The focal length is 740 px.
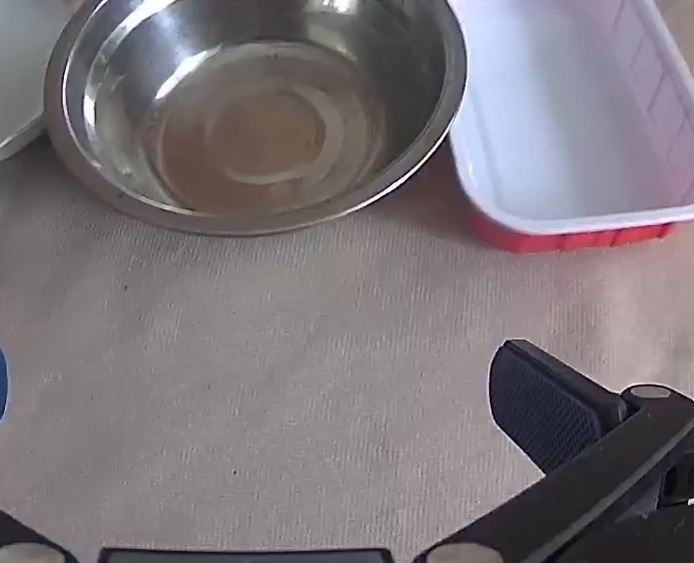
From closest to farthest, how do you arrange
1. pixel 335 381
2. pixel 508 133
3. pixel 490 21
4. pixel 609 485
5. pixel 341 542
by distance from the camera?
1. pixel 609 485
2. pixel 341 542
3. pixel 335 381
4. pixel 508 133
5. pixel 490 21

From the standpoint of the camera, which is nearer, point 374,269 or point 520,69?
point 374,269

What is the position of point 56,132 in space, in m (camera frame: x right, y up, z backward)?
(-0.110, 0.056, -0.264)

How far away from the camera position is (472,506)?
0.825 feet

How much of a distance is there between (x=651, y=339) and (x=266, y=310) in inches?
6.06

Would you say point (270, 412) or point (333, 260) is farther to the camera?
point (333, 260)

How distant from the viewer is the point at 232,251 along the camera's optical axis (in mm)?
301

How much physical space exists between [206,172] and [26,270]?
3.54 inches

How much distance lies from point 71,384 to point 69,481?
0.040 meters

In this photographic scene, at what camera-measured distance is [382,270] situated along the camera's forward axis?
0.970ft

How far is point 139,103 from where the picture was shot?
319 millimetres

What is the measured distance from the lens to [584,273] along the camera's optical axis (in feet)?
0.964

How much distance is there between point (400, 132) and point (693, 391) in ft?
0.528

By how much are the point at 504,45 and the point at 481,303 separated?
14.1 cm

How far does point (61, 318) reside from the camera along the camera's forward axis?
286 mm

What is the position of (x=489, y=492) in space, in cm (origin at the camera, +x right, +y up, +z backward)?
(5.1, -7.5, -25.4)

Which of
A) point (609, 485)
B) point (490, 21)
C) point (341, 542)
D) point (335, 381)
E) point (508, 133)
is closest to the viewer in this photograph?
point (609, 485)

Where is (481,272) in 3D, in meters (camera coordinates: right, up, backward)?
(0.054, 0.003, -0.295)

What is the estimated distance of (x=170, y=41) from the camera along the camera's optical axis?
0.326 m

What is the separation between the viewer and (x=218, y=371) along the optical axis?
0.905 feet

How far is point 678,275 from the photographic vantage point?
0.292m

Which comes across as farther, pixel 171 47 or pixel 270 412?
pixel 171 47

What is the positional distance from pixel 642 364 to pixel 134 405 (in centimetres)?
19.6
